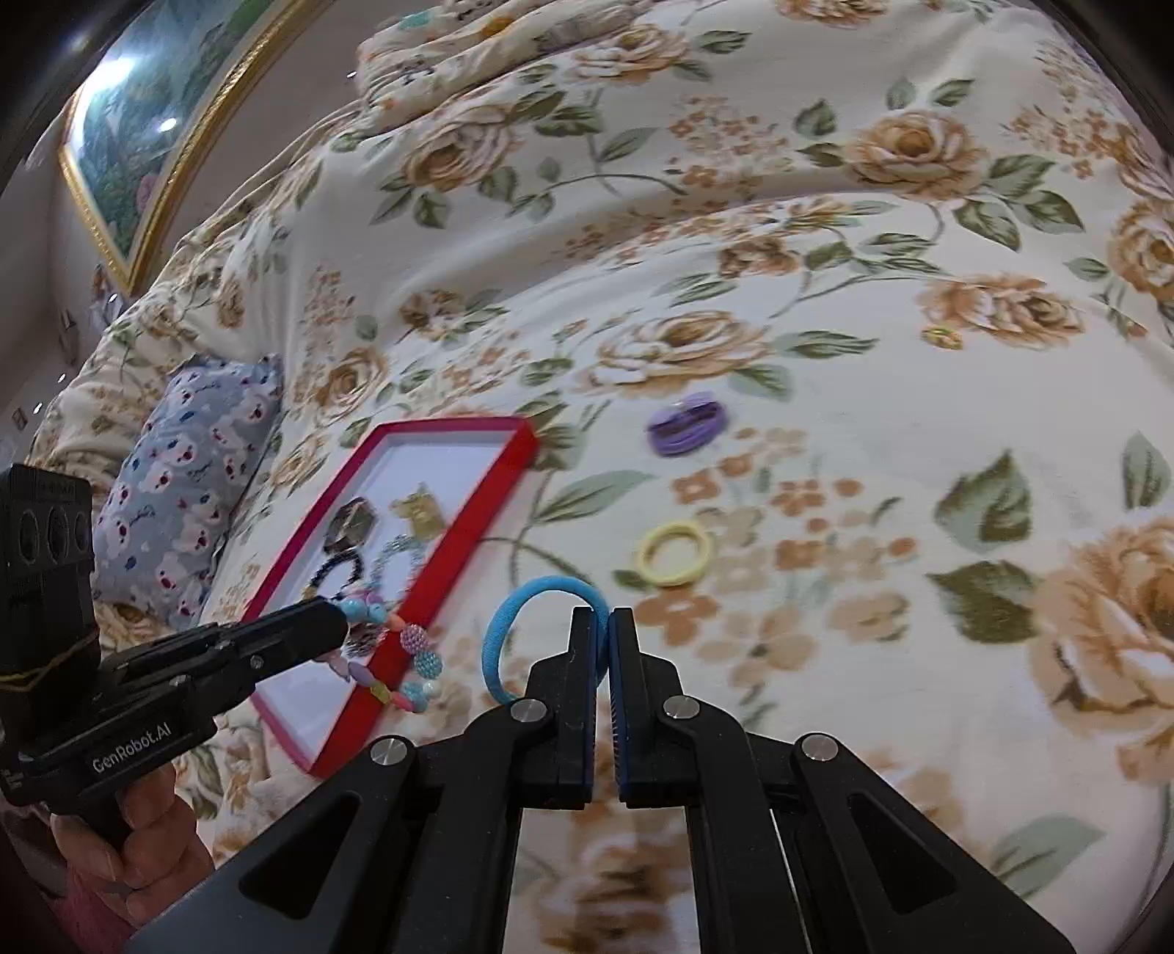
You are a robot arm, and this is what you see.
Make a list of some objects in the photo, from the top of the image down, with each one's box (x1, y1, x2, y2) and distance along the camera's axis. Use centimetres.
1. purple hair clip: [647, 392, 728, 456], 26.5 cm
2. red and white box: [244, 417, 538, 777], 35.6 cm
3. small yellow ring: [635, 520, 712, 588], 22.2 cm

